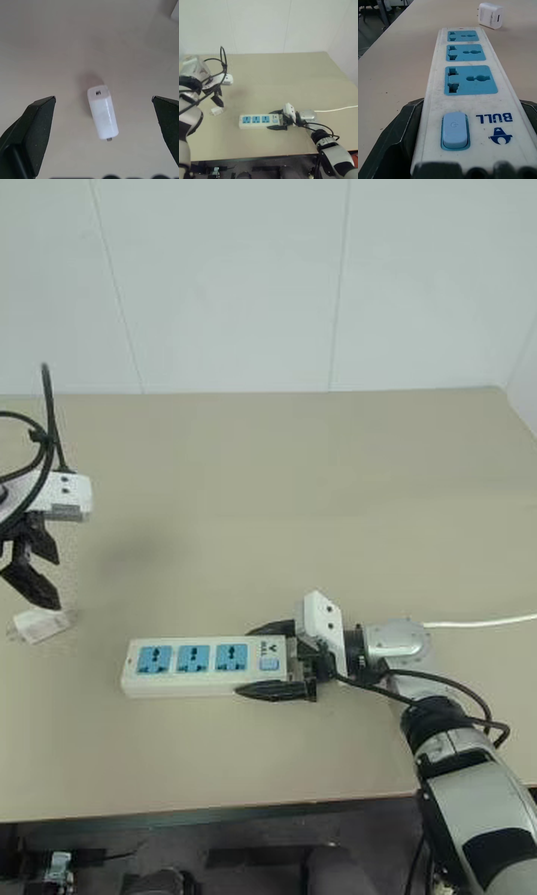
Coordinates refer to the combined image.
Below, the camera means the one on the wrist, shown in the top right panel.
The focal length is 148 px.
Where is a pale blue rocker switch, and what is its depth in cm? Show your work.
Pixel: (455, 130)
Opposite edges: (454, 112), (454, 148)
Apparent span = 148 - 112 = 36 px
Real span: about 1.6 cm
Depth = focal length * real span / apparent span = 148 * 1.6 / 36 = 6.6 cm
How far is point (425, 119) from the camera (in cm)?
7.2
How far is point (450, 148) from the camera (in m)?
0.062
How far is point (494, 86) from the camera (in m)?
0.090
